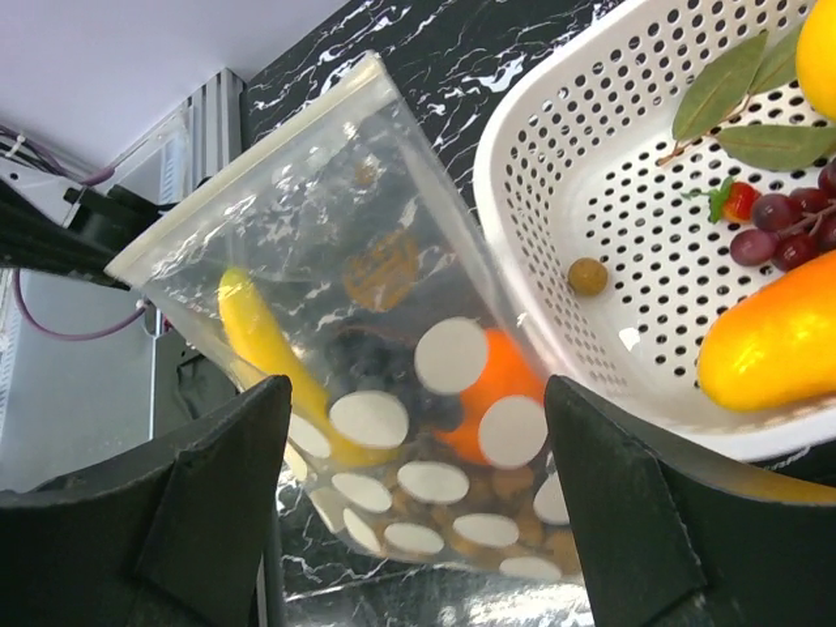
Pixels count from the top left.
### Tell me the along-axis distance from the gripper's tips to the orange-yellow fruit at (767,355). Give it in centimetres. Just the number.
4.9

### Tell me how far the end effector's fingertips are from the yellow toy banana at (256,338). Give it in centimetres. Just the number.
6.7

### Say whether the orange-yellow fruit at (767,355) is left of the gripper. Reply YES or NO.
NO

